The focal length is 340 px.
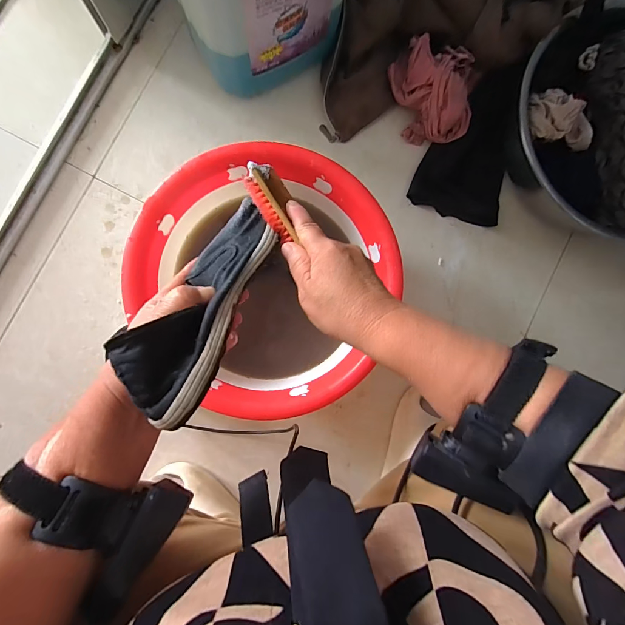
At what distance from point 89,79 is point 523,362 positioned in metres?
0.742

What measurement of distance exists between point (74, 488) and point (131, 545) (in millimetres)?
59

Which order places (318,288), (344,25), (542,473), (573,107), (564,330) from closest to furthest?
1. (542,473)
2. (318,288)
3. (573,107)
4. (344,25)
5. (564,330)

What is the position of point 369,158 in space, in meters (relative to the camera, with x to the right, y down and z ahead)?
(0.103, -0.279, 0.610)

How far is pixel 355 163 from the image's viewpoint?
60.8cm

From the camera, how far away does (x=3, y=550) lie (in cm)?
19.0

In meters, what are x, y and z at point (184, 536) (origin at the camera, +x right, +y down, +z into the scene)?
(-0.120, 0.210, 0.317)

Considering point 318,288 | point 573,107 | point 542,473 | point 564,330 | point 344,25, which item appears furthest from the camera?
point 564,330

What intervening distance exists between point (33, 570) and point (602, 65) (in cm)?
86.0

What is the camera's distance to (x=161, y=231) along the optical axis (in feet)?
1.565

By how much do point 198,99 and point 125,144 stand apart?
147mm

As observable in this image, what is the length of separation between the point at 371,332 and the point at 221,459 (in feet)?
1.518

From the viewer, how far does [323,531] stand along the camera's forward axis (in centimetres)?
16.2

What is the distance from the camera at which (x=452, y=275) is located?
0.621m

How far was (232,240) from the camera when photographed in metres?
0.307

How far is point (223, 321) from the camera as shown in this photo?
0.248 meters

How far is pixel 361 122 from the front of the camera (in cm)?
59.5

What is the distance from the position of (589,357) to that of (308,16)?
0.741 m

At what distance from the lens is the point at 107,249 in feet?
1.881

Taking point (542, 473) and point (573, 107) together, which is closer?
point (542, 473)

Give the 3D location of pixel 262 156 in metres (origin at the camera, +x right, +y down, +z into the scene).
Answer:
(-0.070, -0.217, 0.470)

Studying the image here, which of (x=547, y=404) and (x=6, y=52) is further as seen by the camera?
(x=6, y=52)

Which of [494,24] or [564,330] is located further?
[564,330]
